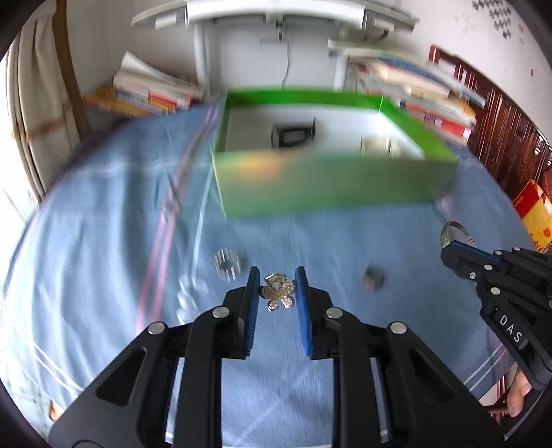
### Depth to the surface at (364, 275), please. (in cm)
17.3 cm.

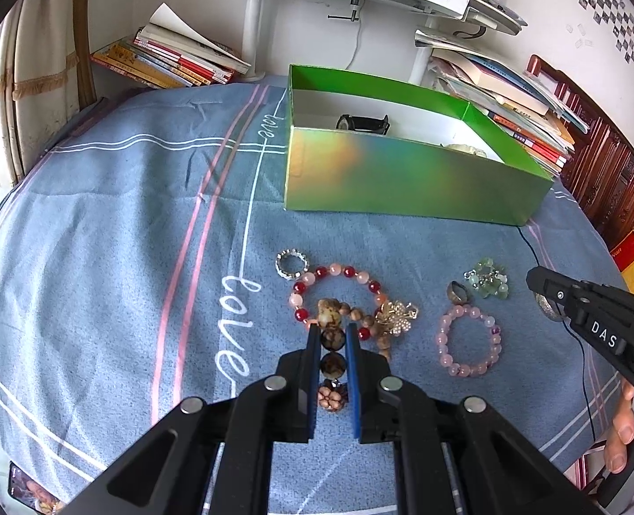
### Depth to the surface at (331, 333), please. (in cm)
11.5 cm.

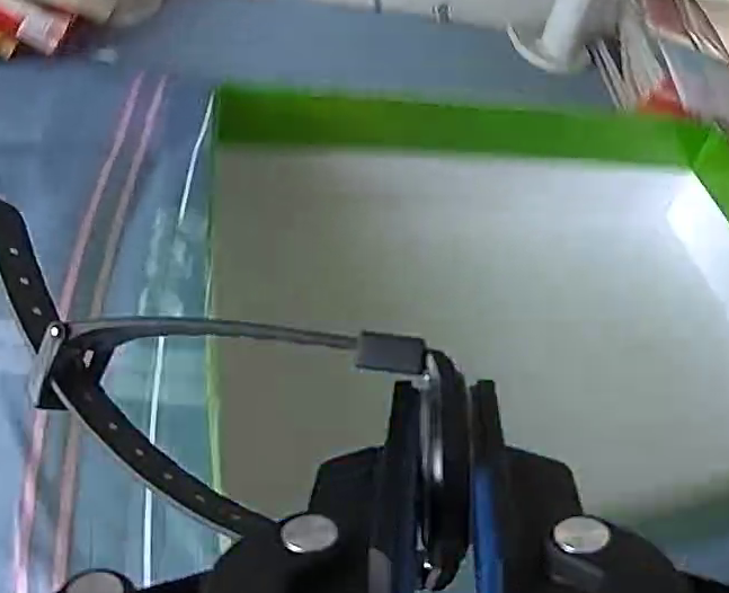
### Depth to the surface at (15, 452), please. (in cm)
23.8 cm.

